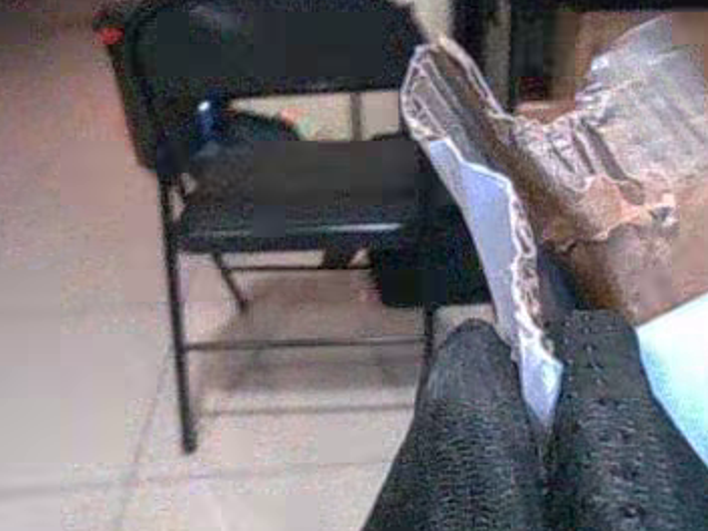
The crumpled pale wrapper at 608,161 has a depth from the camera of 13.1 cm.
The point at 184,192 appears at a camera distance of 127.0 cm.
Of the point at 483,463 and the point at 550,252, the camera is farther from the point at 550,252.
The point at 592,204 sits 12.7 cm from the camera.
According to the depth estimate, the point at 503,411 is 7.1 cm from the camera.
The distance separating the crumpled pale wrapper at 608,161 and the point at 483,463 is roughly 7.9 cm.
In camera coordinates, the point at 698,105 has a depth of 14.1 cm.
